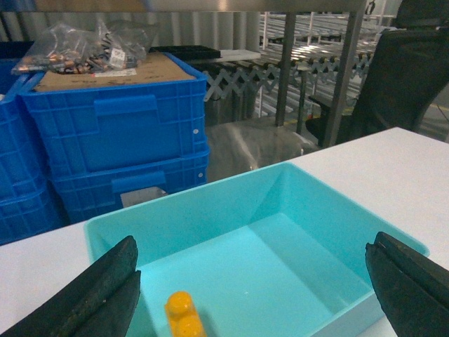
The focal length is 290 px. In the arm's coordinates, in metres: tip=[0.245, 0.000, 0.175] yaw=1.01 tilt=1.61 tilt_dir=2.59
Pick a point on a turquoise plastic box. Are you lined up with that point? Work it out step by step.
Turquoise plastic box: pixel (280, 239)
Spot straight below the gripper: below the image
Offset right in the image ≈ 0.068 m
Offset up in the image ≈ 0.275 m
Image right, in the arm's axes = (cos(yaw), sin(yaw)) = (cos(1.01), sin(1.01)) = (0.532, 0.847)
Image up, in the arm's axes = (-sin(yaw), cos(yaw)) = (-0.847, 0.532)
Move = offset right × image right + offset up × image up = 0.068 × (0.532, 0.847) + 0.275 × (-0.847, 0.532) = (-0.197, 0.204) m
Goal = tip + move = (0.245, 0.000) + (-0.197, 0.204) = (0.048, 0.204) m
Length of the move = √((-0.197)² + 0.204²) = 0.284 m
Lined up (within 0.02 m)? 0.284 ≥ 0.02, so no
